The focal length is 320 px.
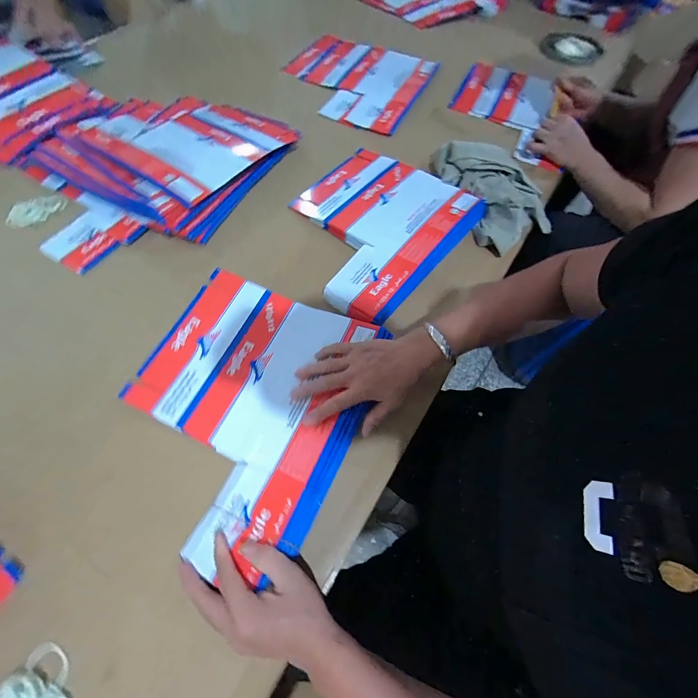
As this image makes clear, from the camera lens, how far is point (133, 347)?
593 mm

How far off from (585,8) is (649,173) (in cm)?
103.6

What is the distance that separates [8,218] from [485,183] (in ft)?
2.825

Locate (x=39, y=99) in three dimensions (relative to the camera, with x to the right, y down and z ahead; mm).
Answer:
(-671, -541, 689)

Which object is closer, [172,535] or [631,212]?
[172,535]

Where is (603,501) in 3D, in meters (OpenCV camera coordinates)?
(0.151, 0.090, 0.188)

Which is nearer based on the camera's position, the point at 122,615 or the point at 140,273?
the point at 122,615

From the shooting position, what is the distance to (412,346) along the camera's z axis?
39.4 centimetres

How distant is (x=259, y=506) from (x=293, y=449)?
7.0cm

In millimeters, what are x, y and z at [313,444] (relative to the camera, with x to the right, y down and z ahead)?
(-43, 115, 383)

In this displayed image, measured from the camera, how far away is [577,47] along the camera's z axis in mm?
1046

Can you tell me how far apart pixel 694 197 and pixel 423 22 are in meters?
1.039

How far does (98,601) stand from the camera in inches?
13.49

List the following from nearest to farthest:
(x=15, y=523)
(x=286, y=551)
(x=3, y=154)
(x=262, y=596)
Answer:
1. (x=262, y=596)
2. (x=286, y=551)
3. (x=15, y=523)
4. (x=3, y=154)

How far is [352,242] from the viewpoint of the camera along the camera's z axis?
22.04 inches

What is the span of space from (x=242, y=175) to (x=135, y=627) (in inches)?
26.14

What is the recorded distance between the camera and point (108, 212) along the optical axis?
0.577 meters

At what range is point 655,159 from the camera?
1.888ft

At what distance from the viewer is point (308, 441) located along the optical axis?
386mm

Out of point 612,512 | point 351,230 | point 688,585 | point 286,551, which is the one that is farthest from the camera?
point 351,230

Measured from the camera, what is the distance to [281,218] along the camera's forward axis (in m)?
0.594

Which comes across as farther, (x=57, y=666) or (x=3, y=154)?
(x=3, y=154)

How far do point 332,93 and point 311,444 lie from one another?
899 mm
